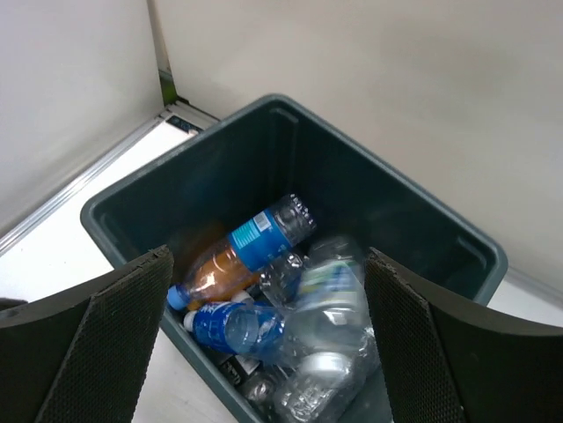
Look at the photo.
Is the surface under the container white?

Yes, it's white.

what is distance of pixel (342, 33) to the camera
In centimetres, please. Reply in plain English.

Pixel (342, 33) appears at a camera distance of 55.4 cm.

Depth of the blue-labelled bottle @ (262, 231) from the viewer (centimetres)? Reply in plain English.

The image puts the blue-labelled bottle @ (262, 231) at a depth of 43.6 cm.

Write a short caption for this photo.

Plastic bottles in a dark bin

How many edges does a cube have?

A cube has 12 edges.

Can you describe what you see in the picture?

Two black gripper fingers reach over a dark, open bin holding several plastic bottles, some clear and some with blue labels, on a white surface.

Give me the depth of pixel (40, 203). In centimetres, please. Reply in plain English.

Relative to the camera, pixel (40, 203) sits at a depth of 75.2 cm.

